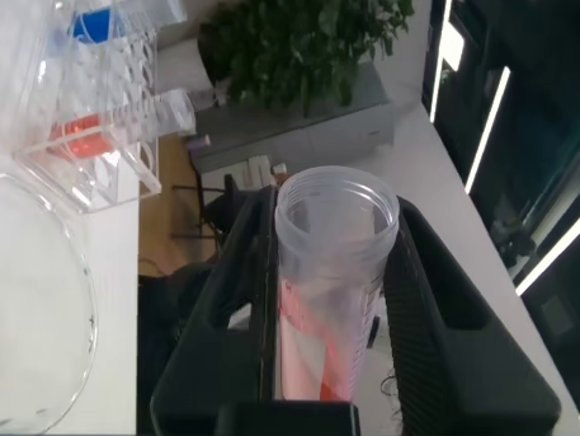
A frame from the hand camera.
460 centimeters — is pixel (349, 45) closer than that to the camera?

Yes

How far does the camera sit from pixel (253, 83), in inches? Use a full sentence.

The depth of pixel (253, 83) is 113.1 inches.

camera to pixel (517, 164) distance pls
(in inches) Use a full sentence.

In this image, the depth of pixel (517, 164) is roughly 183.0 inches.

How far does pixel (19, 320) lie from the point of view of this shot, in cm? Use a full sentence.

The depth of pixel (19, 320) is 25.4 centimeters.

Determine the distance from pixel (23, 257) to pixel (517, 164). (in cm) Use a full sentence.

Going straight from pixel (23, 257) to pixel (517, 164) covers 522.0 centimeters.

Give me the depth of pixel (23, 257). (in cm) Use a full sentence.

The estimated depth of pixel (23, 257) from the camera is 27.2 centimeters.

